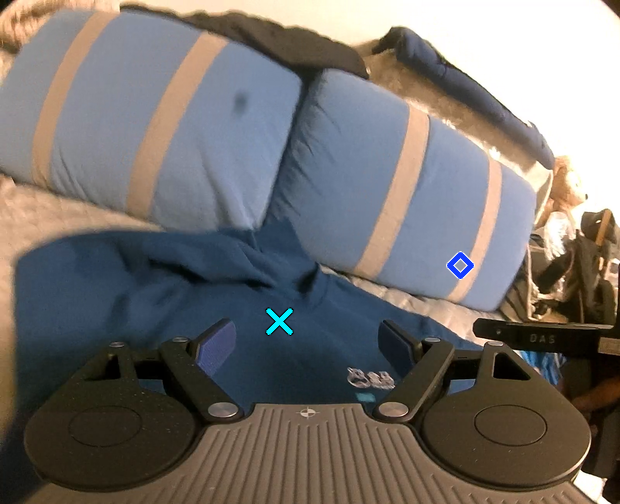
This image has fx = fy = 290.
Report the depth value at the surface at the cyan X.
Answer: 30.8 centimeters
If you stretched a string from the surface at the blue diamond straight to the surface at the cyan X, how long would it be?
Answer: 36.6 centimeters
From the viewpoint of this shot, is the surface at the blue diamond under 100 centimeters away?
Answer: yes
